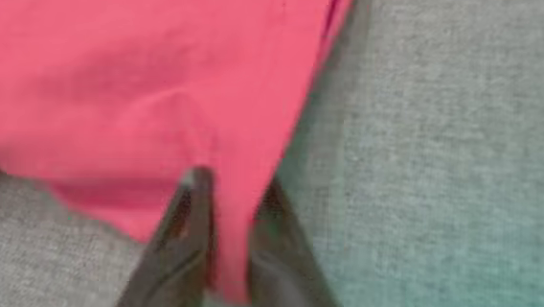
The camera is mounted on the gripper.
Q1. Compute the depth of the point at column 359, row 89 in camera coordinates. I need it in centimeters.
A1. 10.6 centimeters.

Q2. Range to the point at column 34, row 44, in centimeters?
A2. 12.7 centimeters.

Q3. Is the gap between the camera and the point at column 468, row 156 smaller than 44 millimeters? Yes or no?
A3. No.

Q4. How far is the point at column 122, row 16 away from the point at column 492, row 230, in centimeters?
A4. 10.2 centimeters.

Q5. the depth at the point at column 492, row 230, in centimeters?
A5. 8.8 centimeters.

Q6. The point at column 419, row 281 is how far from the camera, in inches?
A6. 3.4 inches.

